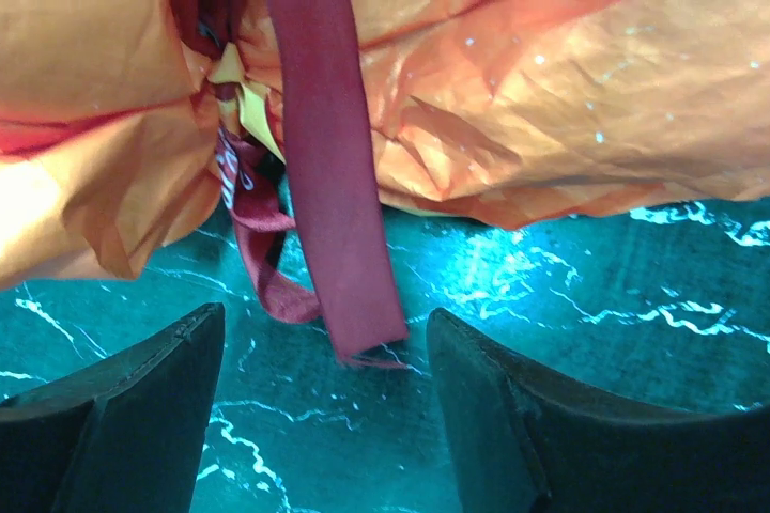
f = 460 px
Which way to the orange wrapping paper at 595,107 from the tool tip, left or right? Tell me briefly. With the gripper as reference, the orange wrapping paper at 595,107 sits to the right.
